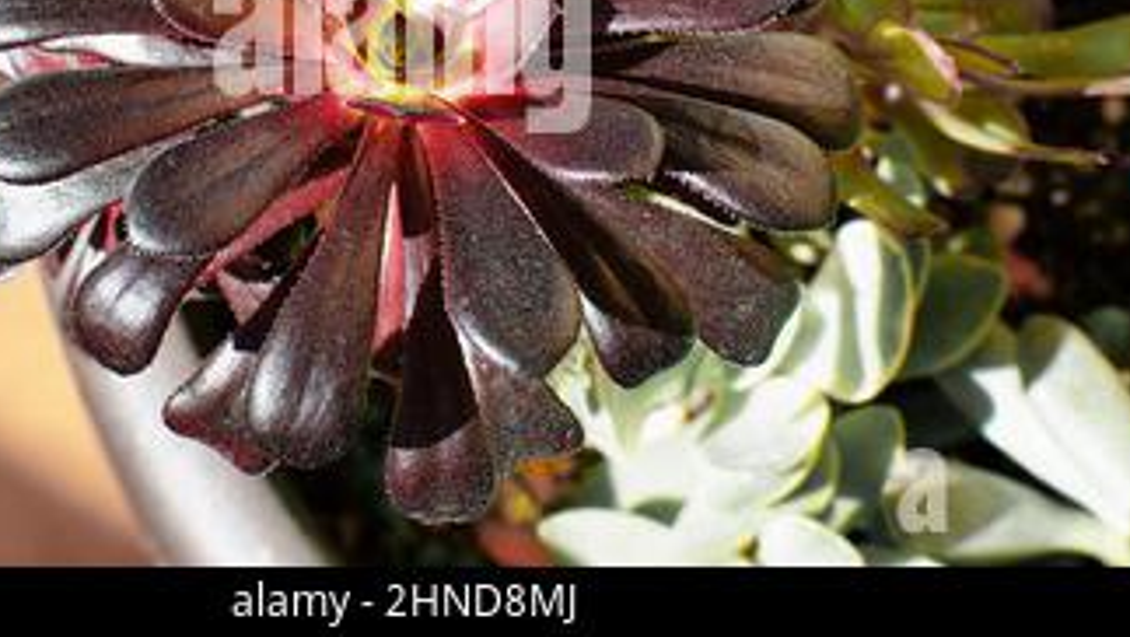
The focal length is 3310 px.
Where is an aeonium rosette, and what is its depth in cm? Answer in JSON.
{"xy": [404, 75], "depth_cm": 55.0}
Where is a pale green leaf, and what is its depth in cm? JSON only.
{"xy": [984, 516], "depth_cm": 68.8}
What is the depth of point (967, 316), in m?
0.67
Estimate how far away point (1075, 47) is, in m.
0.65
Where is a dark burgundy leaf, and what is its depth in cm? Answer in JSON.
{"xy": [327, 323], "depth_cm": 53.1}
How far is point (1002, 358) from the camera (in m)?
0.68
